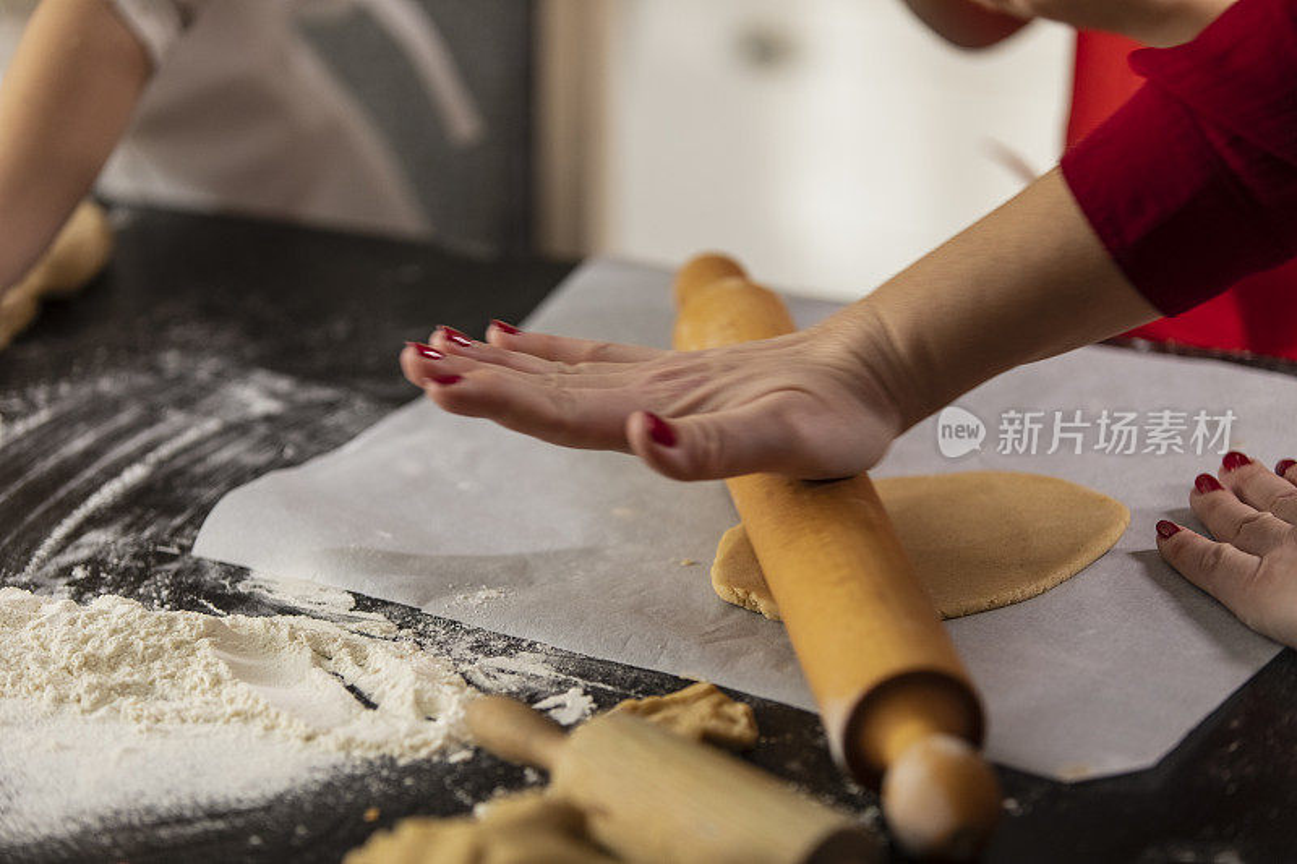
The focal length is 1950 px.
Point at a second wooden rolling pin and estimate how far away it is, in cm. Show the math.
Pixel: (855, 610)
Edge pixels: (694, 260), (967, 853)
Size in the image = √((967 − 694)² + (853 − 260)²) = 653 px
True size ≈ 21.4 cm
Depth = focal length × true size ÷ size in the image = 1950 × 21.4 ÷ 653 = 63.9 cm
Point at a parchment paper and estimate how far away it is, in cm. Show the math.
Pixel: (665, 602)
Edge pixels: (219, 504), (1273, 650)
Size in the image = √((1273 − 219)² + (650 − 504)²) = 1064 px
True size ≈ 43.1 cm
Depth = focal length × true size ÷ size in the image = 1950 × 43.1 ÷ 1064 = 79.0 cm
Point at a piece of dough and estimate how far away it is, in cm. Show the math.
Pixel: (965, 540)
Edge pixels: (712, 573), (1127, 517)
Size in the image = √((1127 − 712)² + (573 − 517)²) = 419 px
True size ≈ 16.7 cm
Depth = focal length × true size ÷ size in the image = 1950 × 16.7 ÷ 419 = 77.7 cm
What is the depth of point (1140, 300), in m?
0.704
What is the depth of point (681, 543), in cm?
80.0
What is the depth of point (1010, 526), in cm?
78.5
